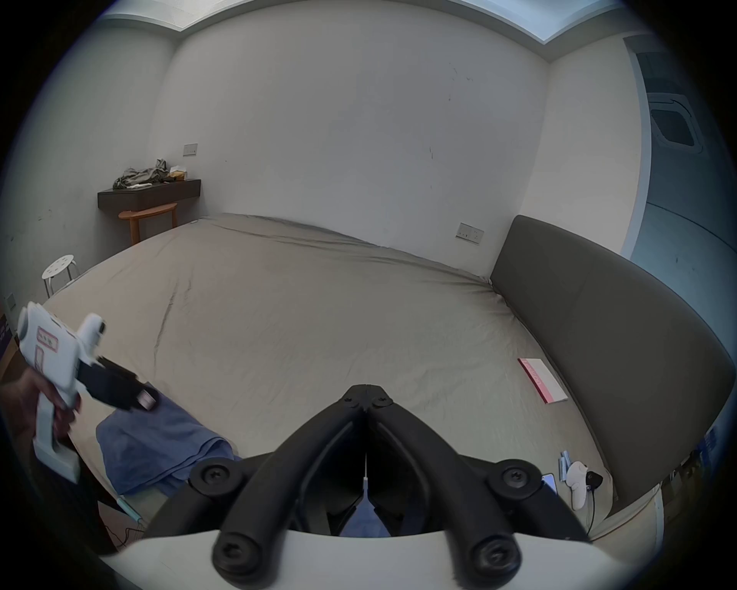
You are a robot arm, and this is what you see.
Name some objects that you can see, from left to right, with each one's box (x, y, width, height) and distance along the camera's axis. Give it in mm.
1. white wall socket: [456, 223, 28, 21]; 1277 mm
2. pink and white box: [518, 358, 50, 46]; 535 mm

